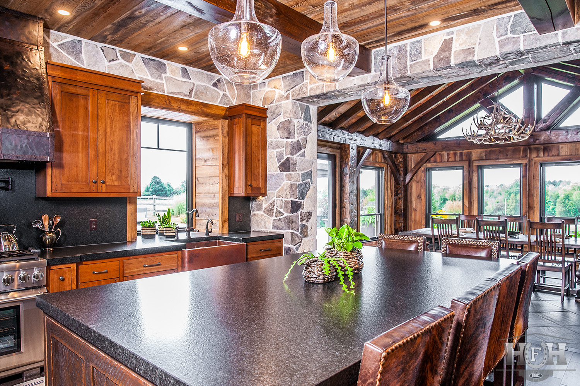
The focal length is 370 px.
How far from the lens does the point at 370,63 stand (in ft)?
12.0

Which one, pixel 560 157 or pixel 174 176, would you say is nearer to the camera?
pixel 174 176

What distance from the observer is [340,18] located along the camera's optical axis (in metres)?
2.95

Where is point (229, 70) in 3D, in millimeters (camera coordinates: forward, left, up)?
(1592, 261, 532)

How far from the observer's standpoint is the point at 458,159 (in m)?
8.77

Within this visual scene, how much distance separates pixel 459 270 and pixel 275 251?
100 inches

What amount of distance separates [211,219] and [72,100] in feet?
6.48

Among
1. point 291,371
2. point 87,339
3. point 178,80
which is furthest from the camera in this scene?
point 178,80

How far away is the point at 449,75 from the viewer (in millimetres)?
3420

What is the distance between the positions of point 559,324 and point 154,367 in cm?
425

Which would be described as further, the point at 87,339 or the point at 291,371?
the point at 87,339

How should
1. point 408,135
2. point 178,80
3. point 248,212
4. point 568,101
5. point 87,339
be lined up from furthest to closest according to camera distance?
point 408,135 → point 568,101 → point 248,212 → point 178,80 → point 87,339

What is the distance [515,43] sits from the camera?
2850mm

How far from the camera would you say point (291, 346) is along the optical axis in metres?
1.03

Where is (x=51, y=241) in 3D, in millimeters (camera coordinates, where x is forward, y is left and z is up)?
(3039, 1974, -402)

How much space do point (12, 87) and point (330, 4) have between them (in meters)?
2.35

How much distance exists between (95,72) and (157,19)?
0.74 m

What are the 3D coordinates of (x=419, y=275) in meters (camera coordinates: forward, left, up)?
(1.94, -0.68, -0.44)

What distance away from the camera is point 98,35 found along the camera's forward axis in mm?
3279

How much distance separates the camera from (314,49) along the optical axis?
1.79 m

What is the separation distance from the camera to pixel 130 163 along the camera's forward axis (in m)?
3.41

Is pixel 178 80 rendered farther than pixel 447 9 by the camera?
Yes

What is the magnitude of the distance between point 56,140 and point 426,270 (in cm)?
292
